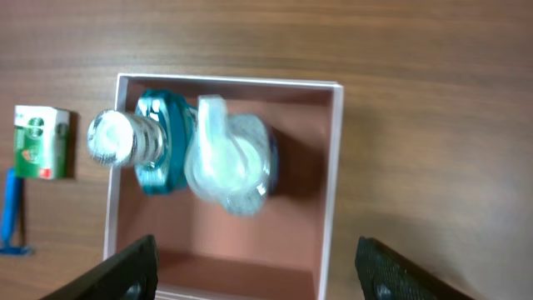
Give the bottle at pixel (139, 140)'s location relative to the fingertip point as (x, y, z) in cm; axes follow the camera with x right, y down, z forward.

(-7.0, -4.0, 5.8)

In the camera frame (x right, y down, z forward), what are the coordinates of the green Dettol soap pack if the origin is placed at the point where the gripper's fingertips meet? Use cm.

(-26.6, -6.8, 22.6)

